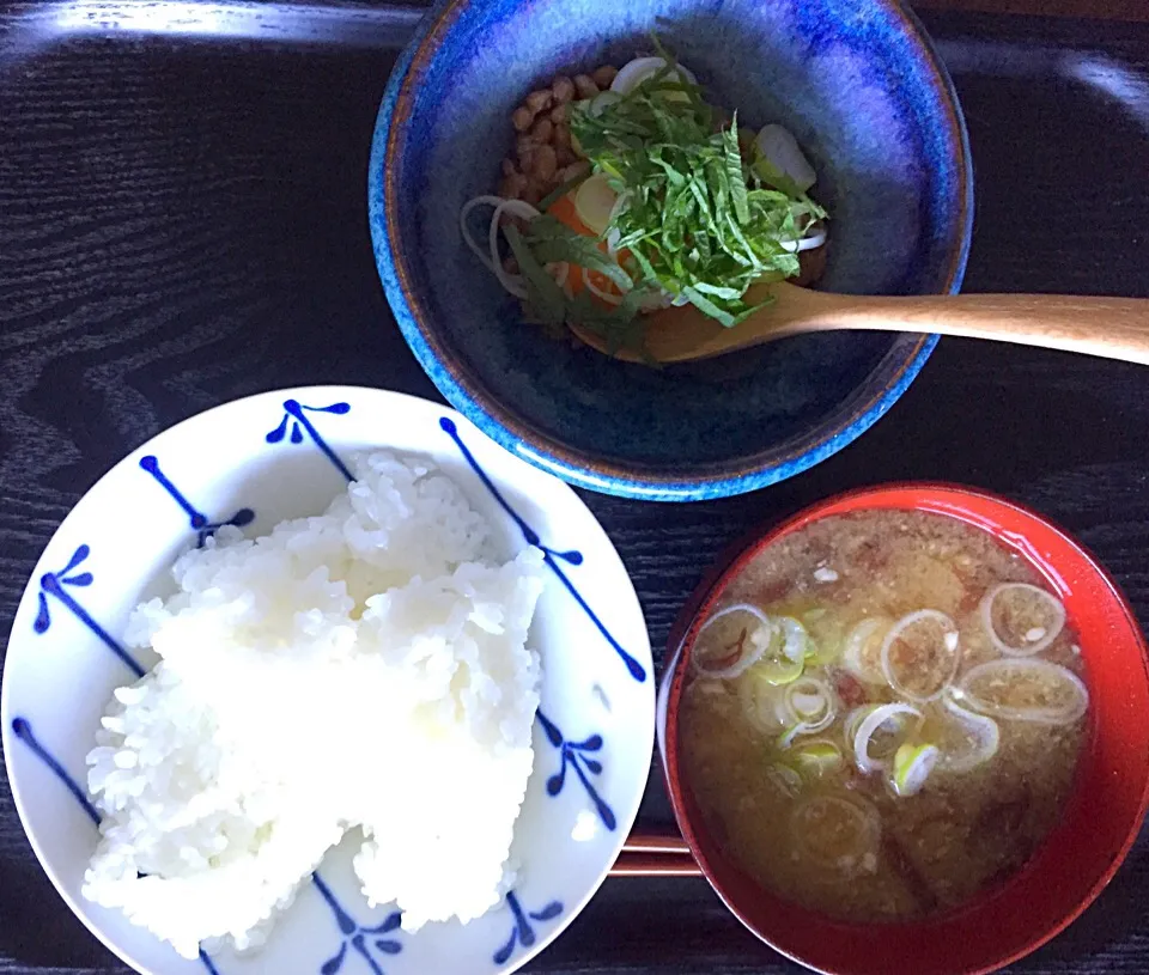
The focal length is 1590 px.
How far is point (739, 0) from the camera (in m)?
0.342
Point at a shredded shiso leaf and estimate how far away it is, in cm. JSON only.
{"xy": [669, 211], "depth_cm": 33.4}
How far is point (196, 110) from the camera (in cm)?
37.1
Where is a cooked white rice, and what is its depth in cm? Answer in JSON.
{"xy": [324, 718], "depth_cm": 35.2}
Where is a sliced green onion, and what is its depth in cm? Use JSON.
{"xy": [1025, 692], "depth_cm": 37.5}
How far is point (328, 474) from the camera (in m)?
0.366
